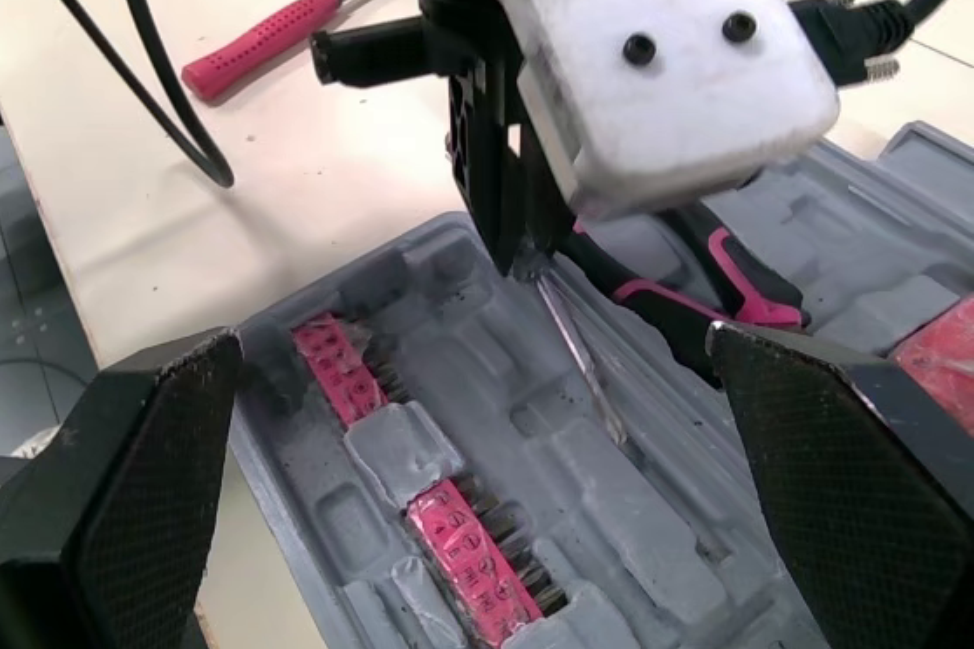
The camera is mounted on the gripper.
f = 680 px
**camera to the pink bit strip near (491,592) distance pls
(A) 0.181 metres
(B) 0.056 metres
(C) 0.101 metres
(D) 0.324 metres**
A

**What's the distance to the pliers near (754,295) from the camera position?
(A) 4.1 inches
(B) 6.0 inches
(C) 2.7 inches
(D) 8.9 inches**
D

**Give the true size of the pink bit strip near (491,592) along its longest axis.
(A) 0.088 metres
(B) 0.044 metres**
B

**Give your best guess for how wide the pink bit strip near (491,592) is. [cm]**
1.7 centimetres

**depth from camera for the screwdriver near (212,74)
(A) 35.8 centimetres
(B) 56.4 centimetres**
A

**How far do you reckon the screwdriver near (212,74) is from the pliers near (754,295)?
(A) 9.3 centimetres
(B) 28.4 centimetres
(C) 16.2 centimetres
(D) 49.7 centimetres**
B

